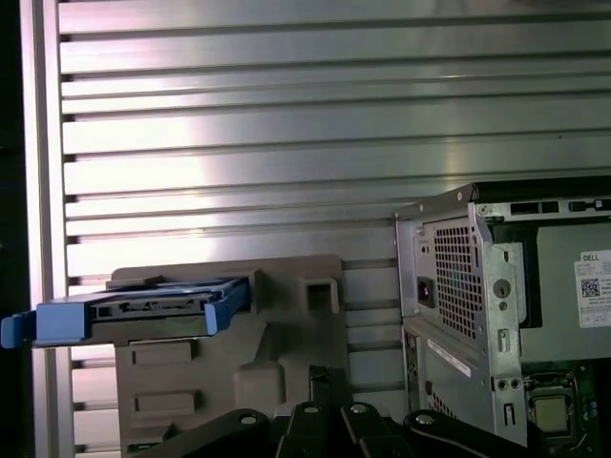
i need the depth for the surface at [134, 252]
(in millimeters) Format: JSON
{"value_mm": 362}
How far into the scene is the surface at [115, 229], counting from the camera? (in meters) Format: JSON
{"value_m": 0.363}
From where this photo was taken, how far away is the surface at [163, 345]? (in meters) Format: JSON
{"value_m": 0.345}
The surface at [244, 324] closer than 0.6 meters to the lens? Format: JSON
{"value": true}
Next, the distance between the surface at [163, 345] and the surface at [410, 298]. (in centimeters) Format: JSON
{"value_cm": 23.2}
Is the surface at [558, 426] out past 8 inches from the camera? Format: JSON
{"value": true}
